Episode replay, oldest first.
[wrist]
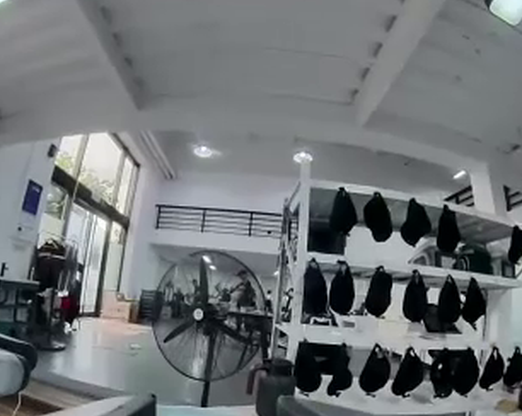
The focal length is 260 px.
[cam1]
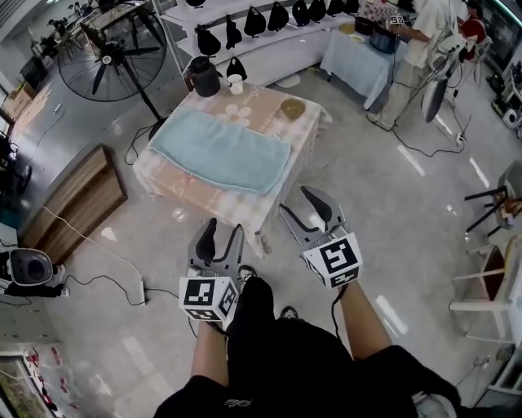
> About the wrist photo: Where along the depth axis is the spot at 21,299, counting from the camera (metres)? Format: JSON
{"value_m": 2.3}
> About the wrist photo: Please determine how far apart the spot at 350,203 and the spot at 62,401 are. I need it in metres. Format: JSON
{"value_m": 2.4}
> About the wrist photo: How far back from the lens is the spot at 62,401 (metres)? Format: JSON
{"value_m": 1.2}
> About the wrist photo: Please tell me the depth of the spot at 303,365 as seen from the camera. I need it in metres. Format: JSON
{"value_m": 1.1}
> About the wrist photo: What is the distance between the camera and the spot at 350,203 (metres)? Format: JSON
{"value_m": 1.5}
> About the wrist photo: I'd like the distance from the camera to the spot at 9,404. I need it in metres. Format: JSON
{"value_m": 0.9}
